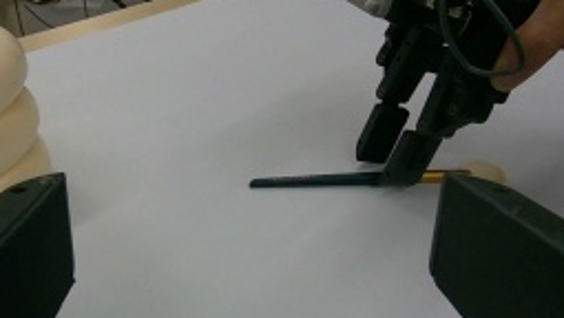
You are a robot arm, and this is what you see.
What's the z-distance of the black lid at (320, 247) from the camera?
This image doesn't seem to have a black lid in it.
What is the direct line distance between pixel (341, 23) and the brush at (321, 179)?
I'd say 311 millimetres.
